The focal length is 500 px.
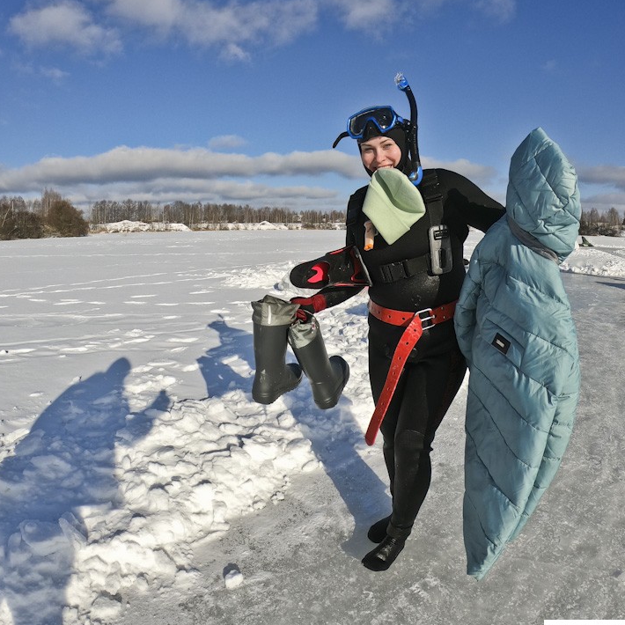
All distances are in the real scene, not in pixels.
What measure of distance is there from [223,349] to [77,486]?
291 centimetres

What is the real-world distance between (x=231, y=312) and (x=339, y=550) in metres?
5.79

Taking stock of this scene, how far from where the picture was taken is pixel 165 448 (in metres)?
3.17

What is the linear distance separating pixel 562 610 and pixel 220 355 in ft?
13.1

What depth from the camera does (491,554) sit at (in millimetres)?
1961

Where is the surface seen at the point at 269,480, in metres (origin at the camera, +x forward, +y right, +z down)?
(3.09, -0.26, 1.02)

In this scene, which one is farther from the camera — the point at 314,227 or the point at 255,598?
the point at 314,227

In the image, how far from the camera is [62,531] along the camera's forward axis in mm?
2395

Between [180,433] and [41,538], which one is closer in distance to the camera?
[41,538]

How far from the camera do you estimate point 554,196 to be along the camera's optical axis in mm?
1778

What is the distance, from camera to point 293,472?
3229 millimetres

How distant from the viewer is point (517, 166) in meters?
1.89

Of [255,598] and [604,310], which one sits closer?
[255,598]

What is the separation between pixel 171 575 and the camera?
2.32 m

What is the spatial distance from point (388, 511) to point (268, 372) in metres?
1.20

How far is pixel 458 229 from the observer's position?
7.80 ft

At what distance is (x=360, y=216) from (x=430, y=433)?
1.10 metres

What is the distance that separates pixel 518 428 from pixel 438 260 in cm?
83

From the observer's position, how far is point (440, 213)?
7.58 ft

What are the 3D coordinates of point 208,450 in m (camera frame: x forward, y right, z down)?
(3.24, -0.67, 0.88)

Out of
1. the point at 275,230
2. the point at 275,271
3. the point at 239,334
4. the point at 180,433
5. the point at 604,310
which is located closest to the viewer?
the point at 180,433

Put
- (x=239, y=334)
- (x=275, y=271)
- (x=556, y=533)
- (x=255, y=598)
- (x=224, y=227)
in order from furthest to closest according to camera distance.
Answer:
(x=224, y=227), (x=275, y=271), (x=239, y=334), (x=556, y=533), (x=255, y=598)

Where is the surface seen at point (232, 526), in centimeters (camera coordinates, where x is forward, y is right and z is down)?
(270, -42, 114)
